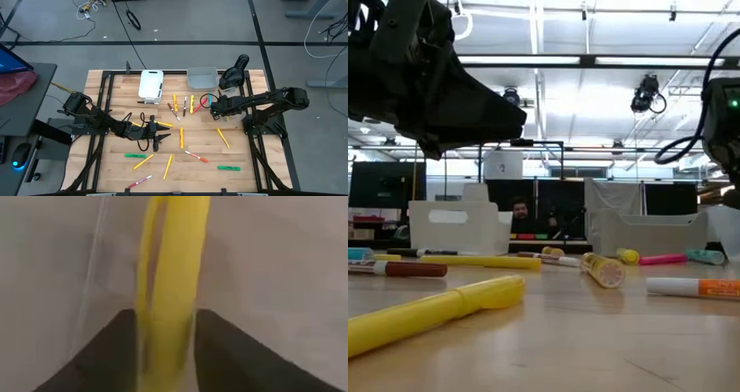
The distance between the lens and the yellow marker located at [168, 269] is 5 in.
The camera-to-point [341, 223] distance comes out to 6 in.
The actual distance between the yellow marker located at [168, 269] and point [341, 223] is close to 3 in.
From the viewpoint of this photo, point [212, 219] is 5 in away.
